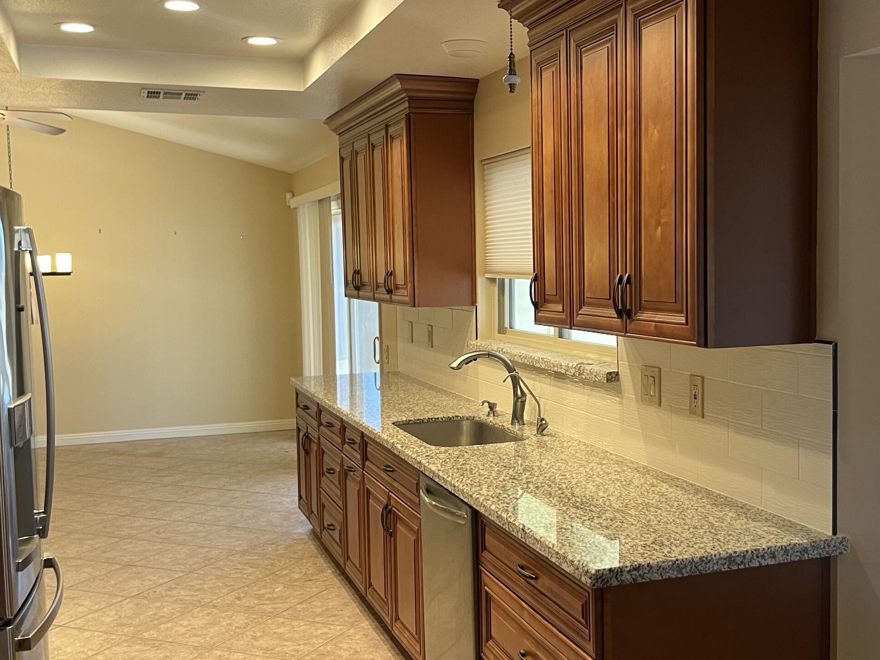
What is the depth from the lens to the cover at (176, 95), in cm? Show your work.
Edge pixels: (140, 93), (202, 96)
Physical size parallel to the image plane ≈ 30.2 cm
Size in the image = √((202 − 140)² + (96 − 93)²) = 62 px
Focal length ≈ 1030 px
Depth = focal length × physical size ÷ size in the image = 1030 × 30.2 ÷ 62 = 501.7 cm
